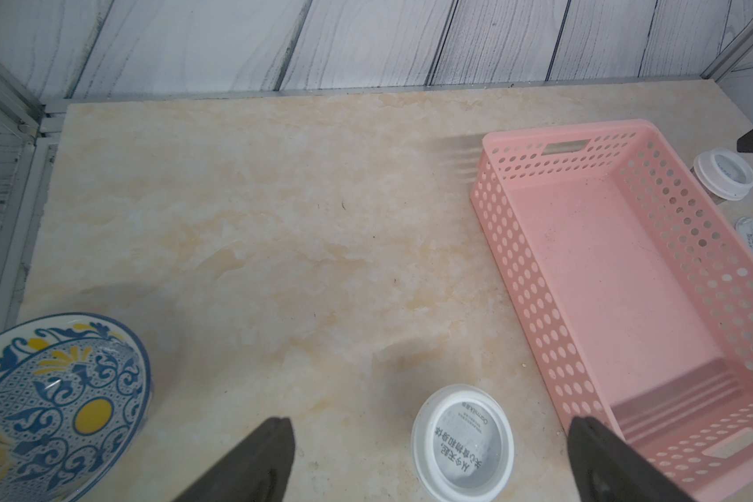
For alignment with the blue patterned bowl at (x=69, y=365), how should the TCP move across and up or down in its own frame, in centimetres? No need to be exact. left 27; down 8
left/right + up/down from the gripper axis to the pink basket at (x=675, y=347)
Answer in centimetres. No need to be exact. right 29; down 15
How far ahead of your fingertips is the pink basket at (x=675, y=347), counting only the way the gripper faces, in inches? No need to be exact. 8
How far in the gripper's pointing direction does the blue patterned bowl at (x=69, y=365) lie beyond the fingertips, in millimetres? 102
